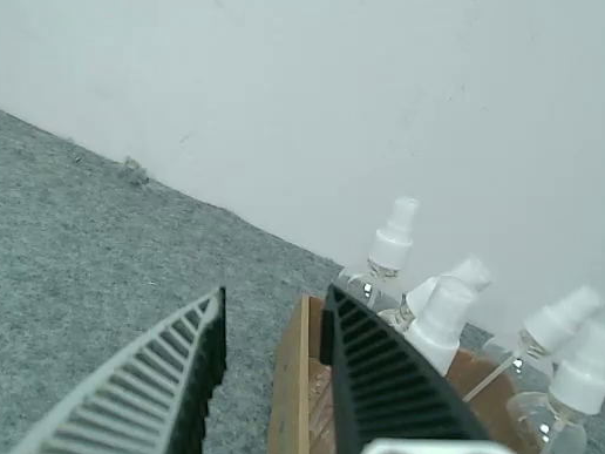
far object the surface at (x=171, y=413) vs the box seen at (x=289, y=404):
box seen at (x=289, y=404)
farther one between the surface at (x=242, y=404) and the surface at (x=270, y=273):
surface at (x=270, y=273)
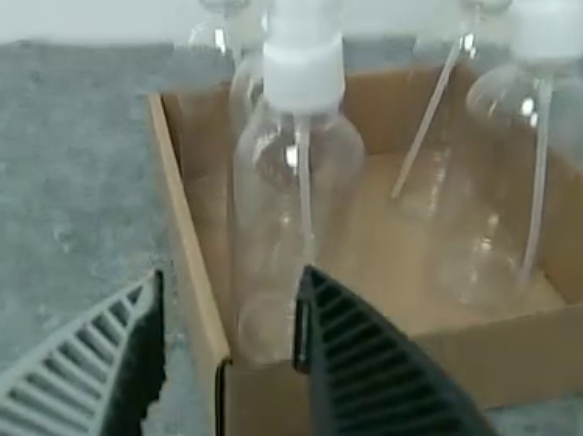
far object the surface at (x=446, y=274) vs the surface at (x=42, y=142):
surface at (x=42, y=142)
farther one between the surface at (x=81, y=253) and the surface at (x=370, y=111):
surface at (x=370, y=111)
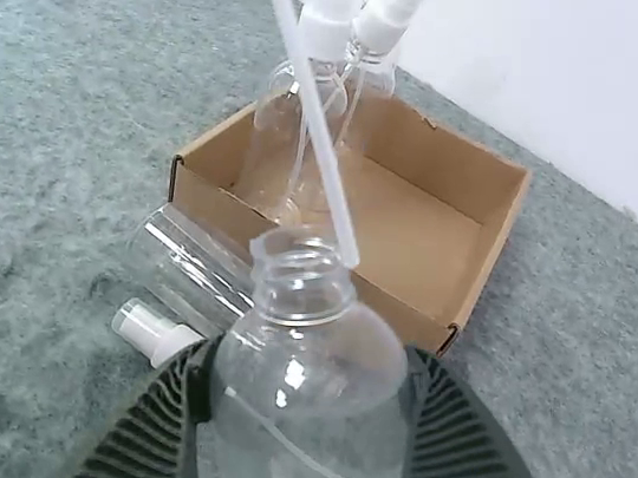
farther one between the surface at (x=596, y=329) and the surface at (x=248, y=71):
surface at (x=248, y=71)
